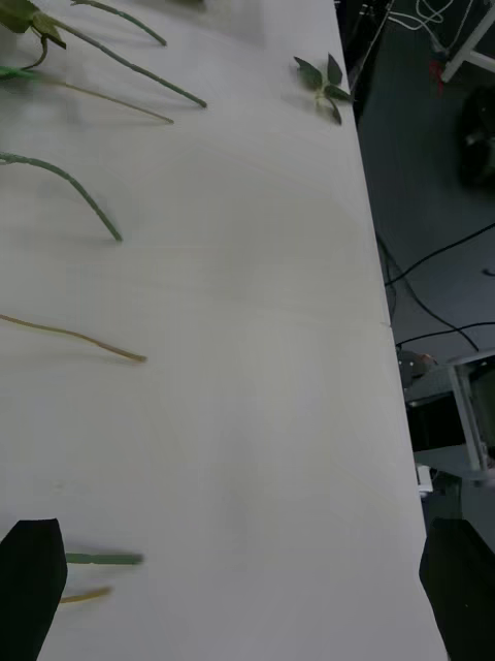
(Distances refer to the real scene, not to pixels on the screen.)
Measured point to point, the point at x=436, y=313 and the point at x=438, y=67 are 173.1 cm apart.
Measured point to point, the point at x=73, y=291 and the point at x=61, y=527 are 17.9 cm apart.
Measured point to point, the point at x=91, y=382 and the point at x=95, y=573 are 13.0 cm apart.
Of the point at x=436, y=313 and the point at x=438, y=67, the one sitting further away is the point at x=438, y=67.
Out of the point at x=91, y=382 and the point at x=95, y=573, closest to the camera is the point at x=95, y=573.
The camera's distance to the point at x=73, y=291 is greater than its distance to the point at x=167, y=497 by 4.4 cm.
